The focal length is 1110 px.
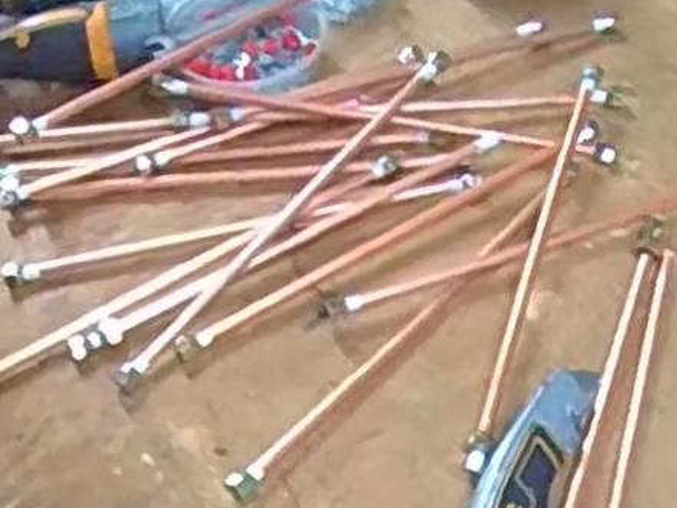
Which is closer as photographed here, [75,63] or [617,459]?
[617,459]

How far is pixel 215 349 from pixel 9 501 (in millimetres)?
145

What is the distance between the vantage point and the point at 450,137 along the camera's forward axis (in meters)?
0.74

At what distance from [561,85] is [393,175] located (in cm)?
15.2

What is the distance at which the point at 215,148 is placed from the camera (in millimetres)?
745

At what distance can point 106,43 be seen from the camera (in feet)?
2.56

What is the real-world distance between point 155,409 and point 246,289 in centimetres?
9.2

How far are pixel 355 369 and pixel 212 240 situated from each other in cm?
12.7

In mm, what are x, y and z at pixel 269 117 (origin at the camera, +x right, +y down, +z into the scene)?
(-46, -92, 747)

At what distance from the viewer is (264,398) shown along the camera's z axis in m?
0.64

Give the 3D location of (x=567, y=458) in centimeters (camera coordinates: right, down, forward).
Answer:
(12.3, 11.0, 59.8)

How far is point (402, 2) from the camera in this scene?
2.768 ft

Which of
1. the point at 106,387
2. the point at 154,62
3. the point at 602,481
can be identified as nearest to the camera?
the point at 602,481

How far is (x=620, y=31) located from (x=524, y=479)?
379 mm

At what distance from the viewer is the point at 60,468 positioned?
62.6 cm

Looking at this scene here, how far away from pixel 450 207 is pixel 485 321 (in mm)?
86

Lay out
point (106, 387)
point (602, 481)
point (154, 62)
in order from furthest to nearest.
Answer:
point (154, 62), point (106, 387), point (602, 481)

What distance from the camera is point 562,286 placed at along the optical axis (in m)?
0.68

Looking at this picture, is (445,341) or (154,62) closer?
(445,341)

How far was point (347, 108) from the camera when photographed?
2.513 feet

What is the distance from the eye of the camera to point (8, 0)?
0.84m

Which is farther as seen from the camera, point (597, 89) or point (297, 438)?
point (597, 89)

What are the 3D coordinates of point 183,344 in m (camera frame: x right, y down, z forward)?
(-0.092, 0.054, 0.660)
